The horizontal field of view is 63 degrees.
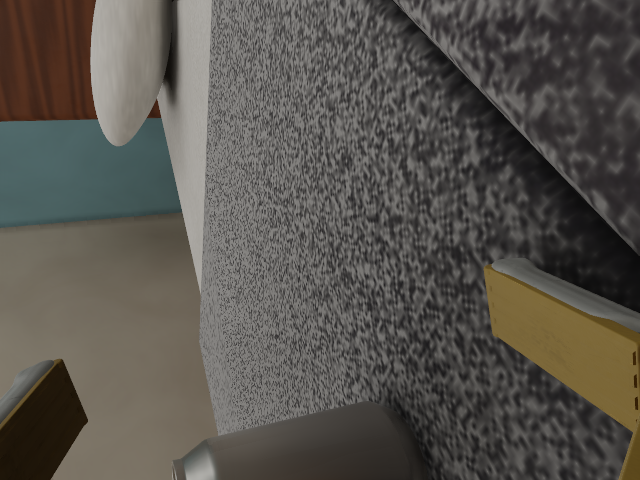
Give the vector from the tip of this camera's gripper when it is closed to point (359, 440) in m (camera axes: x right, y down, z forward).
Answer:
(0.028, 0.060, 0.068)

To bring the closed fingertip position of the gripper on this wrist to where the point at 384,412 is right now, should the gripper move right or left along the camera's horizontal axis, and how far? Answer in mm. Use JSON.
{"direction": "right", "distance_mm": 41}

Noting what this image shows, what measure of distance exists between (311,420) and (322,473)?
0.029m

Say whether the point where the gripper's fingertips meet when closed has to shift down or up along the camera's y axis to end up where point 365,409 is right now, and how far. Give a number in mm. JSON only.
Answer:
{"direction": "down", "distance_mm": 52}

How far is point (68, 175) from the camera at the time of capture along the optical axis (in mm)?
2111

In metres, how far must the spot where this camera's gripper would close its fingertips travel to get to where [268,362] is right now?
0.364

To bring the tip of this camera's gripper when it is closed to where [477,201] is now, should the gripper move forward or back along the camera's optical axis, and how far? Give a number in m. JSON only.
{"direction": "forward", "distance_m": 0.019}

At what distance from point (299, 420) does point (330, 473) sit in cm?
3.2

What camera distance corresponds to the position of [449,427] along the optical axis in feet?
0.728

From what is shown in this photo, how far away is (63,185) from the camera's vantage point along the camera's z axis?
213.7 centimetres

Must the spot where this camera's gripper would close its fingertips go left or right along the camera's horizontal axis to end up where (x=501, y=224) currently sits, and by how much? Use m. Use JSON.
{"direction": "right", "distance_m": 0.072}

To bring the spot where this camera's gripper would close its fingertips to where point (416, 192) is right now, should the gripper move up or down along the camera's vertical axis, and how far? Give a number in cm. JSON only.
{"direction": "up", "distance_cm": 5.3}

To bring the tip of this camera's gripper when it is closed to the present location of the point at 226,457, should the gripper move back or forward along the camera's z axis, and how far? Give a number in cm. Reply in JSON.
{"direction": "forward", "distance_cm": 5.4}

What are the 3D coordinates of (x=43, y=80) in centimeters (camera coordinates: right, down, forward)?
(-82.8, -47.8, 155.2)

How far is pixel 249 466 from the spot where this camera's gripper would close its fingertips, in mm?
84

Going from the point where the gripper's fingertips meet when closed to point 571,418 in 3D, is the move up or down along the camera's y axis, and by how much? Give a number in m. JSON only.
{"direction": "down", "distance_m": 0.022}

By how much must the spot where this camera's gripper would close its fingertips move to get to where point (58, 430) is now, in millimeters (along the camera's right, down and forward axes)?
(-68, 24, -16)

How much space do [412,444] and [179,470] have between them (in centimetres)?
10.7

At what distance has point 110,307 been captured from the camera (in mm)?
2014

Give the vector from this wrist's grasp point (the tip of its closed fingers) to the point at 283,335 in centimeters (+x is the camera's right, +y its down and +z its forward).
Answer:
(-2.3, 5.2, 28.6)
